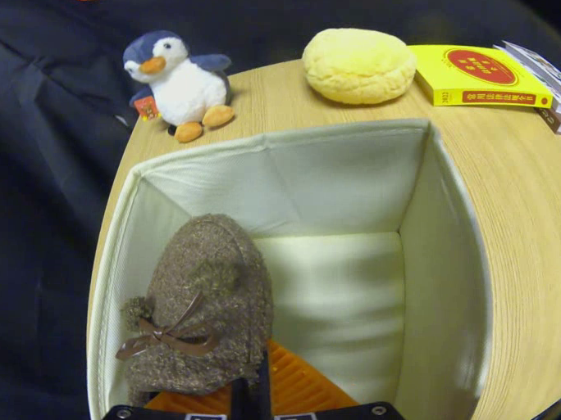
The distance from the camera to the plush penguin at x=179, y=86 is 36 cm.
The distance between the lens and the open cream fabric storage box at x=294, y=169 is 18 cm.
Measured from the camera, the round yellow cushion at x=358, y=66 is 29 cm away.
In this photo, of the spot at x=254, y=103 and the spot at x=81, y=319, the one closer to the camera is the spot at x=254, y=103.
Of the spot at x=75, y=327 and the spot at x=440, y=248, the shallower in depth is the spot at x=440, y=248.
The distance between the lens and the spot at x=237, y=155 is 16 cm.
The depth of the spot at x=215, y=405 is 7 cm.
